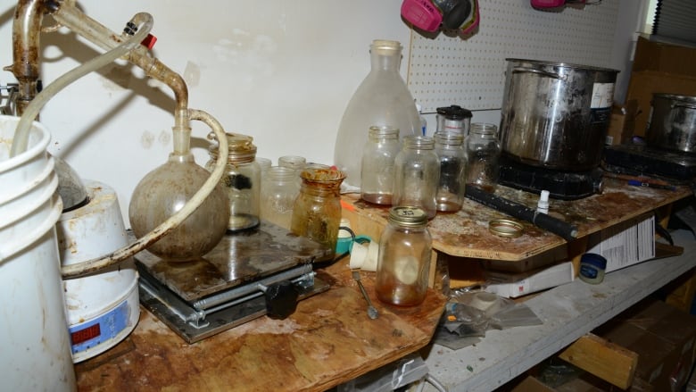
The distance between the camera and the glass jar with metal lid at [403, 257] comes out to 1.34 m.
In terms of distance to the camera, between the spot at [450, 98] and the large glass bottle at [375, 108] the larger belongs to the spot at [450, 98].
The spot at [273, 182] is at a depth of 1.53 m.
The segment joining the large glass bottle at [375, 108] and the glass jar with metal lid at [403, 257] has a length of 0.50 m.
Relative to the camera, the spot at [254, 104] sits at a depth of 1.56 m.
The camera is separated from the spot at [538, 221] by 1.51 m.
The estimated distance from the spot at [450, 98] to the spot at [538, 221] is 0.62 m.
